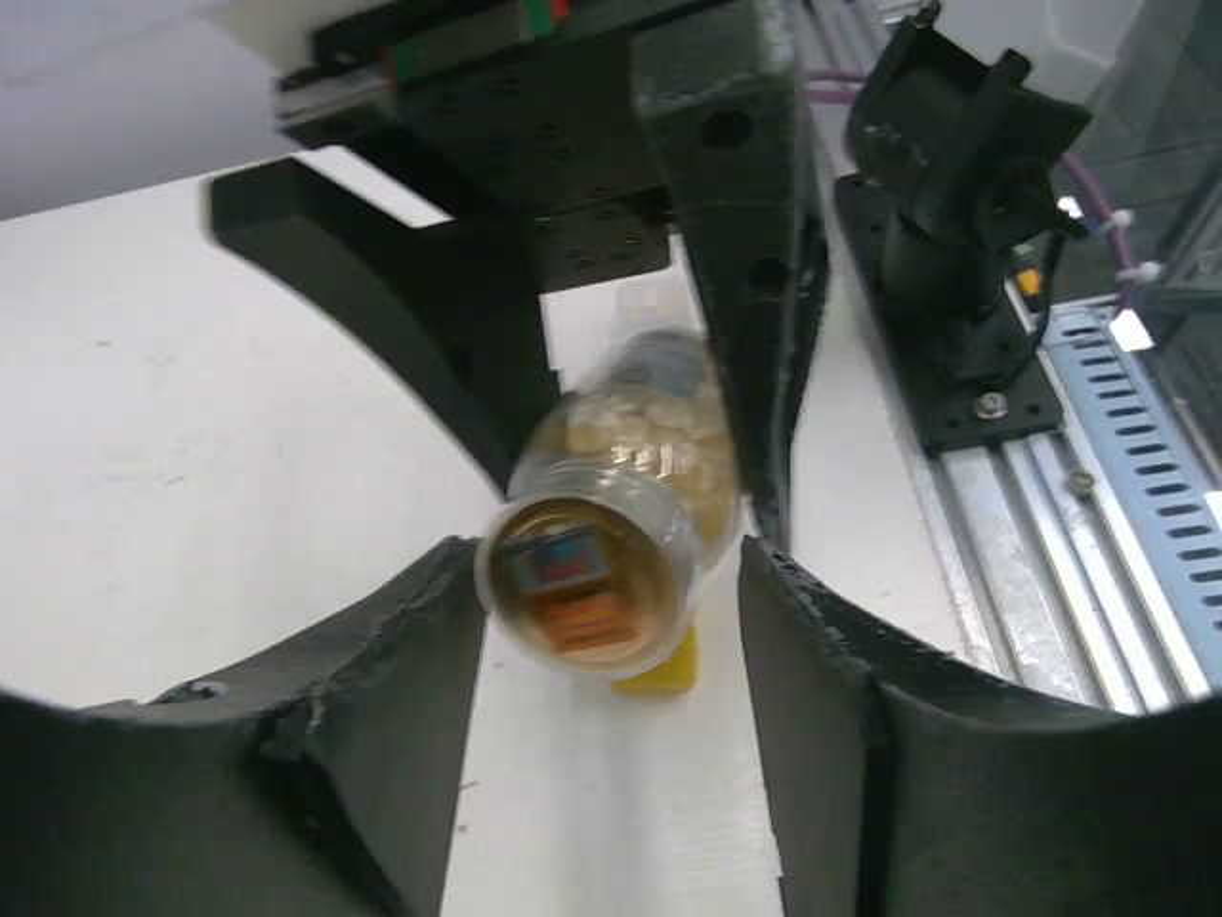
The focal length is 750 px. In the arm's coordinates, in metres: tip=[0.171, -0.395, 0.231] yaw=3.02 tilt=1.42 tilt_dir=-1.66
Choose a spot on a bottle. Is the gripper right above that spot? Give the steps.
Bottle: pixel (617, 520)
Going straight down, the gripper lands at: (612, 556)
Offset right in the picture ≈ 0.005 m
Offset up in the picture ≈ -0.003 m
Picture right, in the arm's axes = (cos(yaw), sin(yaw)) = (cos(3.02), sin(3.02)) = (-0.993, 0.121)
Picture up, in the arm's axes = (-sin(yaw), cos(yaw)) = (-0.121, -0.993)
Move = offset right * picture right + offset up * picture up = 0.005 * (-0.993, 0.121) + (-0.003) * (-0.121, -0.993) = (-0.005, 0.004) m
Goal = tip + move = (0.171, -0.395) + (-0.005, 0.004) = (0.166, -0.391) m
Length of the move = sqrt((-0.005)^2 + 0.004^2) = 0.006 m
Lined up (within 0.02 m)? 0.006 < 0.02, so yes
